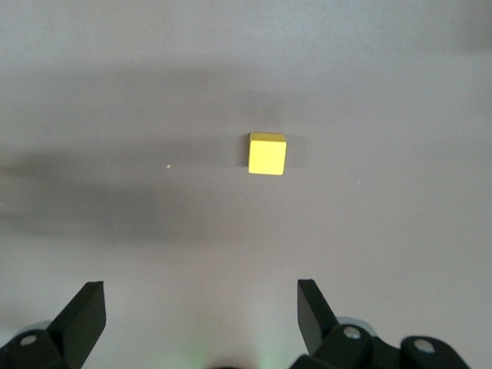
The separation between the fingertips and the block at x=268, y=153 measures 0.324m.
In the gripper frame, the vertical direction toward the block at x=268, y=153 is up.
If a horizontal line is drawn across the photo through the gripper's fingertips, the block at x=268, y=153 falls above it.
